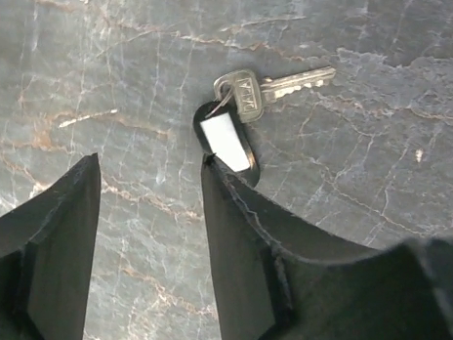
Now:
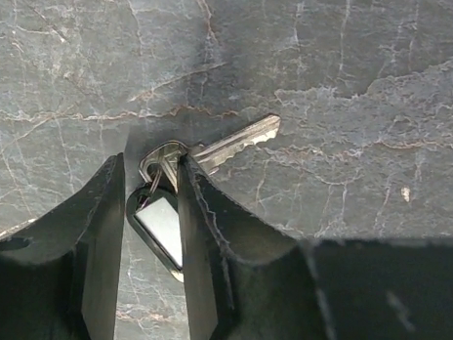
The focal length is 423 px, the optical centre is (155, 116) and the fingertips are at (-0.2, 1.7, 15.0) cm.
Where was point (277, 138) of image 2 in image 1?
[329, 86]
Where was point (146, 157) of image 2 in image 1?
[222, 78]
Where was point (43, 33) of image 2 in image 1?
out of view
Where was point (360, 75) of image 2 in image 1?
[408, 51]
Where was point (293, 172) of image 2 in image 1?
[334, 117]
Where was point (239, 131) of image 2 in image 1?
[301, 74]
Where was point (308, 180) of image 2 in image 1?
[344, 126]
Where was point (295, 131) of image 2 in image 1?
[344, 84]
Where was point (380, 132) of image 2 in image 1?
[411, 100]
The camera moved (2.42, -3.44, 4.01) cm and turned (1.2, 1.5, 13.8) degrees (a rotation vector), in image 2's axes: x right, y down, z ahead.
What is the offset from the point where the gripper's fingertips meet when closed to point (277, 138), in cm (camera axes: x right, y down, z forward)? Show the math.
Same point in image 1: (329, 86)
Lens distortion: small
With the camera's turn undone = (329, 86) rotated by (-1.2, -1.5, -13.8) degrees = (305, 56)
Disparity in y = 56 - 138 = -82 px
Pixels from centre = 56 - 116 = -60 px
Depth = (focal length * move down - pixels from centre * move ahead) / disparity = (423 * (-3.44) - (-60) * 4.01) / (-82) = (-1455.12 - (-240.6)) / (-82) = -1214.52 / (-82) = 14.8 cm
Right of the camera = (x - centre x) * depth / focal length = (277 - 155) * 14.8 / 423 = 4.3 cm
Down from the camera = (y - centre y) * depth / focal length = (138 - 116) * 14.8 / 423 = 0.8 cm
Offset = (right, down, depth) - fingertips = (4.3, 0.8, 14.8) - (-0.2, 1.7, 15.0) = (4.5, -0.9, -0.2) cm
Between the fingers? maybe
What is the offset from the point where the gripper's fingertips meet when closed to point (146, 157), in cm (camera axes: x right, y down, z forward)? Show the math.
Same point in image 1: (222, 78)
Lens distortion: small
With the camera's turn undone = (222, 78) rotated by (-1.2, -1.5, -13.8) degrees = (201, 73)
Disparity in y = 73 - 157 = -84 px
Pixels from centre = 73 - 116 = -43 px
Depth = (focal length * move down - pixels from centre * move ahead) / disparity = (423 * (-3.44) - (-43) * 4.01) / (-84) = (-1455.12 - (-172.43)) / (-84) = -1282.69 / (-84) = 15.3 cm
Right of the camera = (x - centre x) * depth / focal length = (146 - 155) * 15.3 / 423 = -0.3 cm
Down from the camera = (y - centre y) * depth / focal length = (157 - 116) * 15.3 / 423 = 1.5 cm
Offset = (right, down, depth) - fingertips = (-0.3, 1.5, 15.3) - (-0.2, 1.7, 15.0) = (-0.1, -0.2, 0.3) cm
Between the fingers? yes
